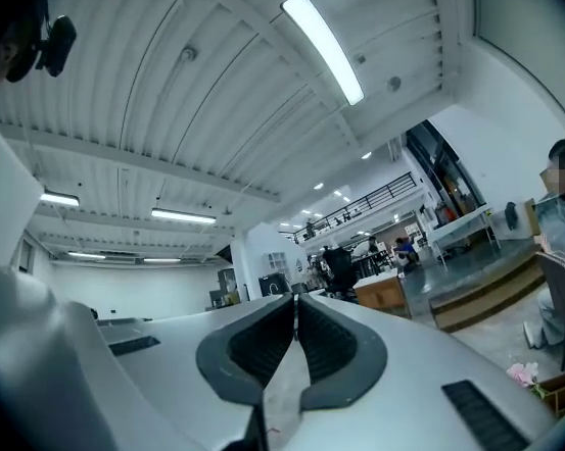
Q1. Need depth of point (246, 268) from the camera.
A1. The range from the camera to point (246, 268) is 4.01 m.

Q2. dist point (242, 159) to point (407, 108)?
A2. Going straight from point (242, 159) to point (407, 108) covers 2.74 m.

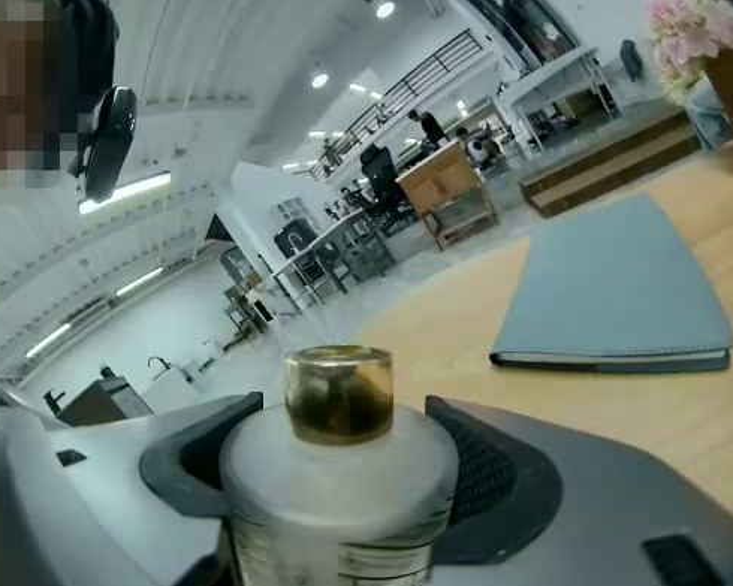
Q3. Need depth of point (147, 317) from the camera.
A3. The range from the camera to point (147, 317) is 3.82 m.

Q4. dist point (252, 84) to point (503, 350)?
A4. Going straight from point (252, 84) to point (503, 350) covers 3.44 m.

